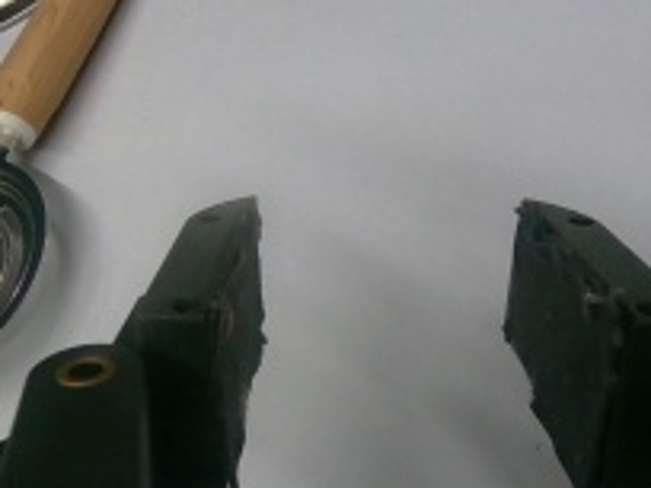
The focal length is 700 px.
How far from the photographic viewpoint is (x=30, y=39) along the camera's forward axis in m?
0.21

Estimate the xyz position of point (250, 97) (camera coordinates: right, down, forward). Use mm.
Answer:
(-23, -44, 206)

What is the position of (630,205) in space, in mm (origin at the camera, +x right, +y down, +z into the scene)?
(72, -9, 165)

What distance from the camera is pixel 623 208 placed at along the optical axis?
165 mm

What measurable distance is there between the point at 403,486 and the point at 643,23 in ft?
0.45

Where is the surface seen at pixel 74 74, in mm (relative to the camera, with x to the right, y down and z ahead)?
(-78, -53, 214)

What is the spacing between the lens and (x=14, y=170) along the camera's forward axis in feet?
0.65

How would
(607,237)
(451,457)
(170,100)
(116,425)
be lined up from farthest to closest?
(170,100) → (451,457) → (607,237) → (116,425)

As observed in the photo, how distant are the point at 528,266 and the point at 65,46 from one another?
0.17m

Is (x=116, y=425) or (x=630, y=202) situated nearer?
(x=116, y=425)

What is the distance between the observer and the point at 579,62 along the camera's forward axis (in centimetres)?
18.7

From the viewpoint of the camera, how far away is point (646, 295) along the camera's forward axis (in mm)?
76

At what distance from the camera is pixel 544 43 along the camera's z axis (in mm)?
192

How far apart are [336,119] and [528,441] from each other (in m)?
0.10

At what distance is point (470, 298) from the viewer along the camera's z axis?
163 millimetres

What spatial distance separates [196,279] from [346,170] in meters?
0.11

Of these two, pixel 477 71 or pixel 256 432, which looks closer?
pixel 256 432

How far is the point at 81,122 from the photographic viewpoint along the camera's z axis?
0.22m

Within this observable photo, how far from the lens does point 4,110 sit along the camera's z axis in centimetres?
19.9

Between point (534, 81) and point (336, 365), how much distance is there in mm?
93

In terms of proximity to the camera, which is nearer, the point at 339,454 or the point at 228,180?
the point at 339,454

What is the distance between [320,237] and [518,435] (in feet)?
0.22

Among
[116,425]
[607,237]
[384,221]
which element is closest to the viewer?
[116,425]
